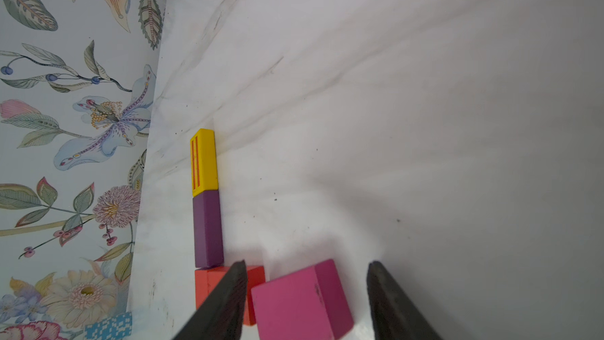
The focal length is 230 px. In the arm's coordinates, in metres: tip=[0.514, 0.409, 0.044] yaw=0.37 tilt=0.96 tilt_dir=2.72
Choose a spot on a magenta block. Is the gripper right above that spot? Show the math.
Magenta block: at (294, 305)
Where the gripper would land: (336, 265)
Error right in the image ≈ -0.018 m
Error up in the image ≈ -0.020 m
Image right, in the arm's axes = (cos(yaw), sin(yaw)) = (cos(0.37), sin(0.37)) = (0.932, 0.362)
Image up, in the arm's axes = (-sin(yaw), cos(yaw)) = (-0.362, 0.932)
Move = error right * image right + error up * image up = -0.018 * (0.932, 0.362) + (-0.020) * (-0.362, 0.932) = (-0.010, -0.025) m
Target = tip + move = (0.514, 0.409) + (-0.010, -0.025) = (0.504, 0.384) m
Length of the move = sqrt((-0.010)^2 + (-0.025)^2) = 0.027 m
Lined up (within 0.02 m)? 0.027 >= 0.02, so no
